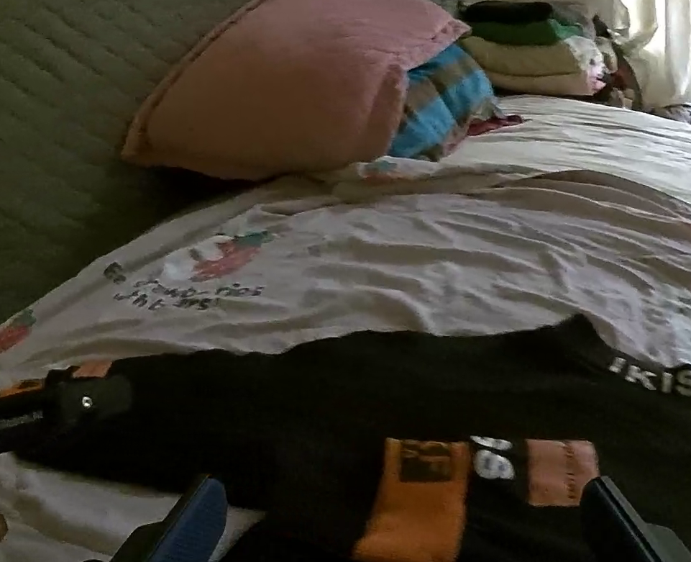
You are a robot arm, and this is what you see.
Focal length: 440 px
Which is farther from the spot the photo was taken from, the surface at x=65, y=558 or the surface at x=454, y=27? the surface at x=454, y=27
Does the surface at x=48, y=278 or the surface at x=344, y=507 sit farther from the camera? the surface at x=48, y=278
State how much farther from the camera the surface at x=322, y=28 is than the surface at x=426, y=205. 12.1 centimeters
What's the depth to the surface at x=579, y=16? 152.8 centimeters
